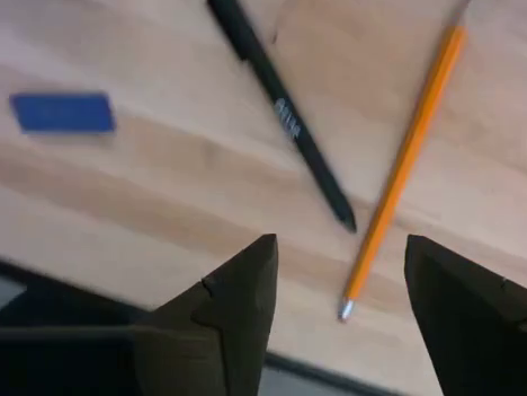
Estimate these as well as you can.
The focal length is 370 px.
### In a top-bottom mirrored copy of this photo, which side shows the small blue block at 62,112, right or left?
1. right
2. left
2

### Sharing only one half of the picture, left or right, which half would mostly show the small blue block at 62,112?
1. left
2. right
1

